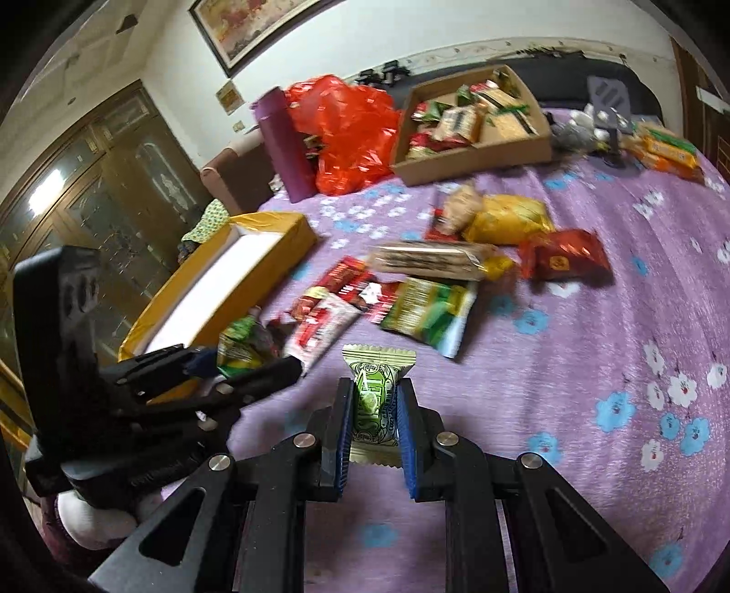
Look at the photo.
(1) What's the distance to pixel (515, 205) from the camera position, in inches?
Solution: About 7.9 in from the camera.
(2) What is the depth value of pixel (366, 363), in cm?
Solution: Roughly 12.1 cm from the viewpoint.
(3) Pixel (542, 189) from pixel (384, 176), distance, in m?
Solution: Estimated: 0.241 m.
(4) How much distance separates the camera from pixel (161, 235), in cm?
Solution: I'd estimate 238.2 cm.
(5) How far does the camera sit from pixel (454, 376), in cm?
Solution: Somewhere near 16.6 cm.
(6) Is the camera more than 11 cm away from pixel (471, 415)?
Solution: yes
